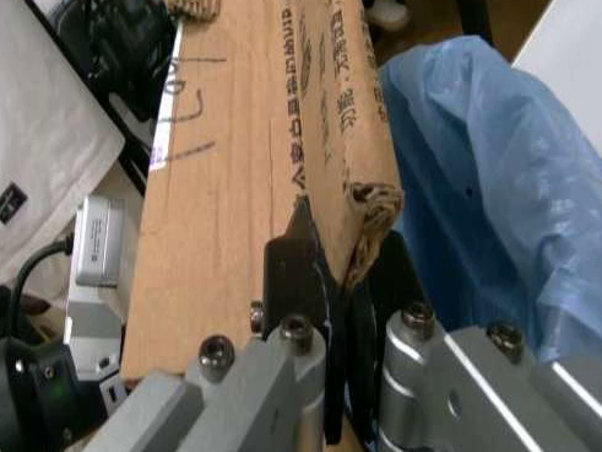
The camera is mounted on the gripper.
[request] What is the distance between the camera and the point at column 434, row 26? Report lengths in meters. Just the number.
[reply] 1.90
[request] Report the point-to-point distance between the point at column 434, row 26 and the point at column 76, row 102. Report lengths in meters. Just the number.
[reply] 1.71
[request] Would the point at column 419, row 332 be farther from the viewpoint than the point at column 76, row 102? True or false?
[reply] False.
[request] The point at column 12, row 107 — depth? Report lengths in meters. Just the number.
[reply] 0.59
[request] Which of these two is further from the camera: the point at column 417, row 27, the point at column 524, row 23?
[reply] point at column 417, row 27
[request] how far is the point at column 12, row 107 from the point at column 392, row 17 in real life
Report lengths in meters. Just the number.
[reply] 1.62
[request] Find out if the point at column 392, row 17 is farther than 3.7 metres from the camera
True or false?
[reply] False.
